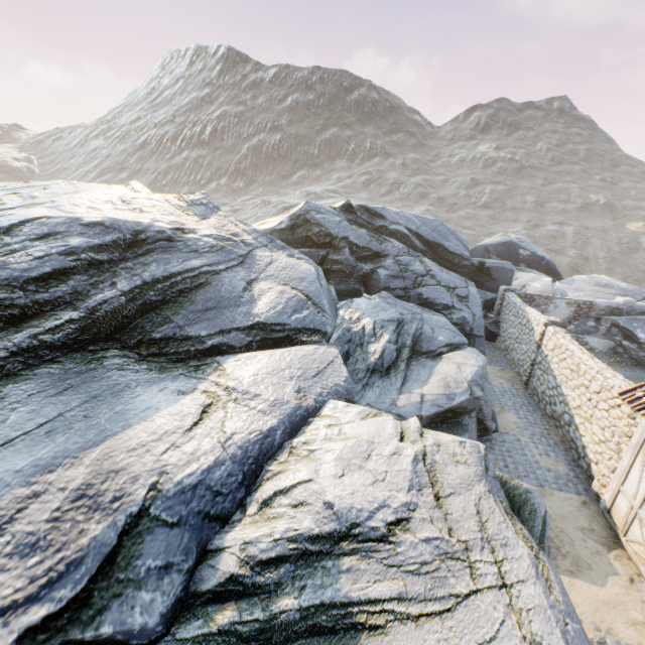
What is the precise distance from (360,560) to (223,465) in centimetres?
258

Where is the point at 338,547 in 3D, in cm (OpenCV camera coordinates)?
(21, 303, 434)

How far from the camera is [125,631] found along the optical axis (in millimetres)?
3615

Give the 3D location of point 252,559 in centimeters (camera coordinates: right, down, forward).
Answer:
(-94, 317, 431)

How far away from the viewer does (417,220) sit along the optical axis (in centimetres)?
2141

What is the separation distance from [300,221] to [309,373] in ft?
42.7

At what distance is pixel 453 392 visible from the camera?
32.8 ft

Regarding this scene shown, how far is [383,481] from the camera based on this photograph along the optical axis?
16.4 ft

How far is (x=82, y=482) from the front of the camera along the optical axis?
4.71m

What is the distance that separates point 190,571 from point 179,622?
1.67 ft

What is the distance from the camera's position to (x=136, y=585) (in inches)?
157

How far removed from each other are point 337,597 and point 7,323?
27.1 ft

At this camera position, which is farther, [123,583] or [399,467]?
[399,467]

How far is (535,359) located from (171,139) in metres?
93.3

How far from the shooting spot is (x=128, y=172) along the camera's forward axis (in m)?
76.8

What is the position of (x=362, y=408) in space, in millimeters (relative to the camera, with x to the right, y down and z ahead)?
(818, 1771, 6629)

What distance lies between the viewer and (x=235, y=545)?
452 centimetres

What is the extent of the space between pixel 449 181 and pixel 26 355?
79763 mm

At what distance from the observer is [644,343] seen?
1723cm

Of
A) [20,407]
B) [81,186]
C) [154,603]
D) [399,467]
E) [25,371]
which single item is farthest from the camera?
[81,186]

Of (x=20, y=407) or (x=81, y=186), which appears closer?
(x=20, y=407)

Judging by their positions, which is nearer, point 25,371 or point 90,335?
point 25,371

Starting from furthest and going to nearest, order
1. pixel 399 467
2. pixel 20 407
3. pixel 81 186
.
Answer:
1. pixel 81 186
2. pixel 20 407
3. pixel 399 467
